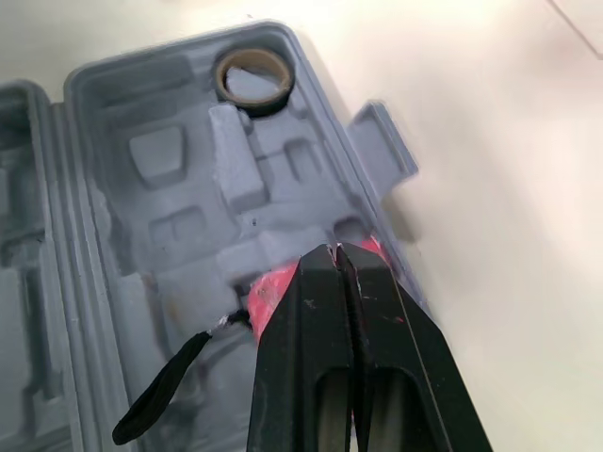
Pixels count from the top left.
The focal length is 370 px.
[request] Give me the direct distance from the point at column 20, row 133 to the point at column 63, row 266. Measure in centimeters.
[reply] 8.3
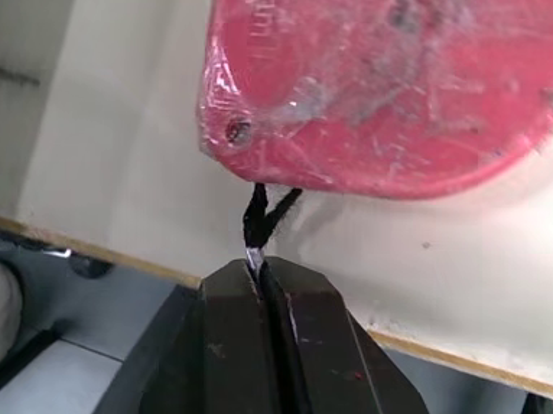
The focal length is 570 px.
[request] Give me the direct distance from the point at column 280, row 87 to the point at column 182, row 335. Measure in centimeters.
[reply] 4.2
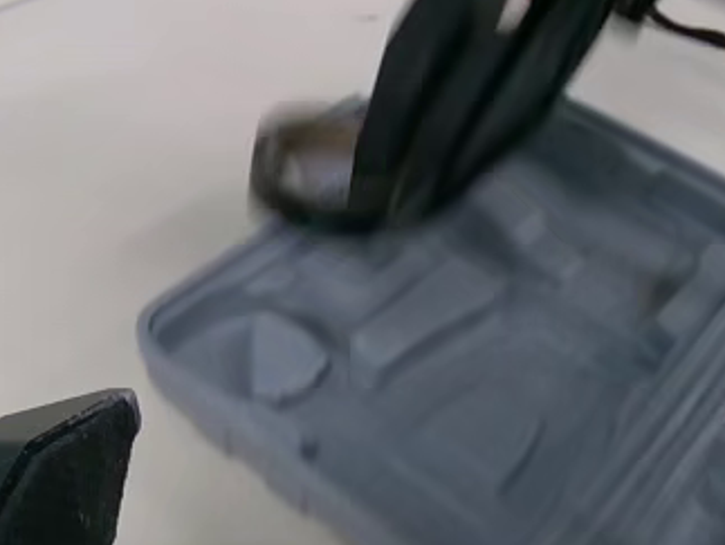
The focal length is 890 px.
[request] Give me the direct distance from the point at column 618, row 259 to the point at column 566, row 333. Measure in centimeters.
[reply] 4.0
